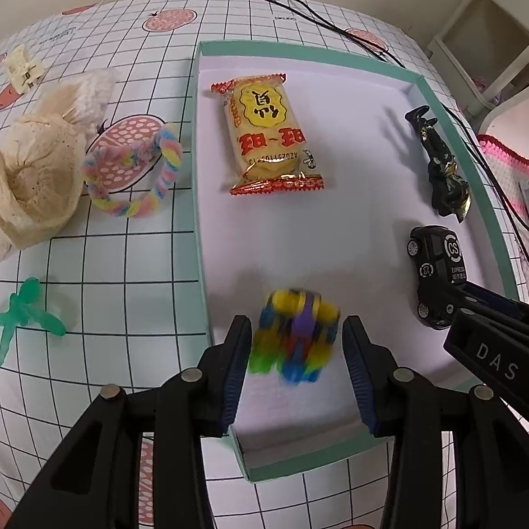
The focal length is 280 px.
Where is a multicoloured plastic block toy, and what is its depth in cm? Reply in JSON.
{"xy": [294, 338], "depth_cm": 10.9}
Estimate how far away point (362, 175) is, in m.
0.198
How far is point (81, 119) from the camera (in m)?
0.134
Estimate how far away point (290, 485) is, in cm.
12.1
